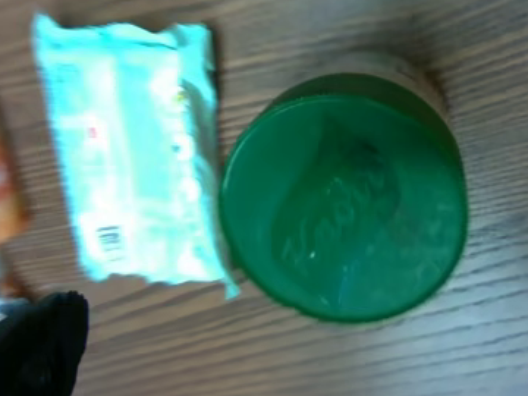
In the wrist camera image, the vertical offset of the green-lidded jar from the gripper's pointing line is 10 mm up.
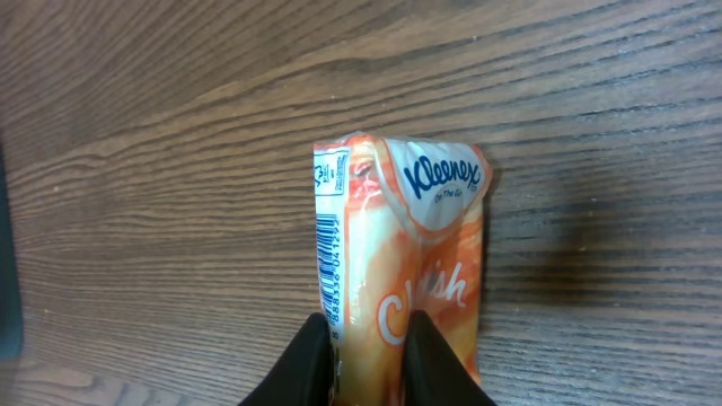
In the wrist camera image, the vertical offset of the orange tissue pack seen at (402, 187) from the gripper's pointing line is 41 mm up.
